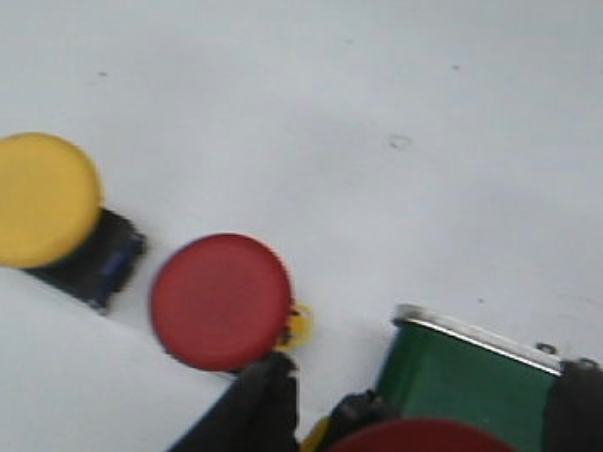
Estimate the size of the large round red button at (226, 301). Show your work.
Real span: about 3.7 cm
Edge pixels: (151, 301), (292, 301)
Apparent span = 292 - 151 = 141 px
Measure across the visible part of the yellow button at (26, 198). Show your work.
Real span: about 3.7 cm
Edge pixels: (26, 134), (26, 267)
Apparent span = 267 - 134 = 133 px
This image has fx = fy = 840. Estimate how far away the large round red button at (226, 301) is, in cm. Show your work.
Depth = focal length * real span / apparent span = 840 * 3.7 / 141 = 22.0 cm
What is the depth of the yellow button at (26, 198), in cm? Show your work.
Depth = focal length * real span / apparent span = 840 * 3.7 / 133 = 23.4 cm
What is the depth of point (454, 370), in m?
0.241
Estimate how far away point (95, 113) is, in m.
0.317
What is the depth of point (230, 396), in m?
0.101
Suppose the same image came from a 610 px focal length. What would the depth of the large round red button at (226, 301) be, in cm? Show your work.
Depth = focal length * real span / apparent span = 610 * 3.7 / 141 = 16.0 cm
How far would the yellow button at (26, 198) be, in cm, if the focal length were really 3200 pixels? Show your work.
Depth = focal length * real span / apparent span = 3200 * 3.7 / 133 = 89.0 cm
